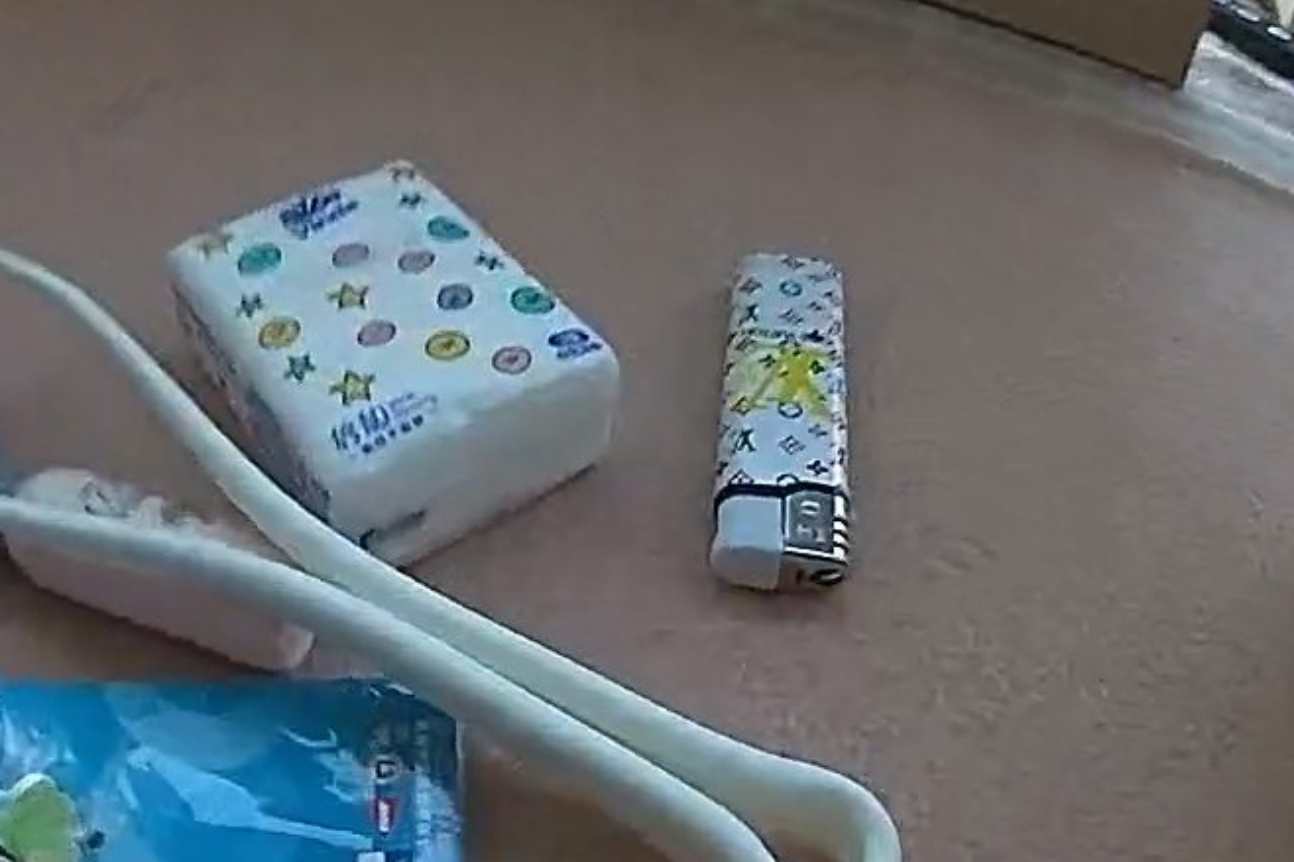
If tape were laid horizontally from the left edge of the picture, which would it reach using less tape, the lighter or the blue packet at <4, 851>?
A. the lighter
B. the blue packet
B
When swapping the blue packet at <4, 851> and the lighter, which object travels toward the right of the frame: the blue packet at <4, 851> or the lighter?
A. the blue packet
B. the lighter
A
